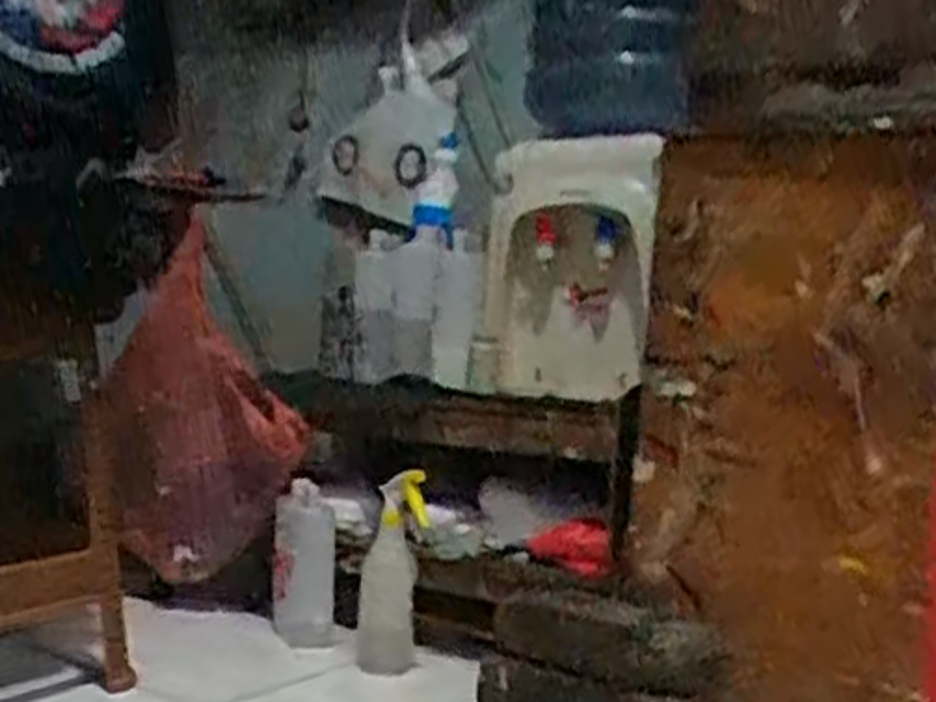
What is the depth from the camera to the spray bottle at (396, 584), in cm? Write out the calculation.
Opposite edges: (403, 471), (381, 675)
Physical size parallel to the image plane ≈ 25.1 cm
Apparent size = √((403 - 381)² + (675 - 471)²) = 205 px
Focal length ≈ 1210 px
Depth = focal length × physical size / apparent size = 1210 × 25.1 / 205 = 148.2 cm
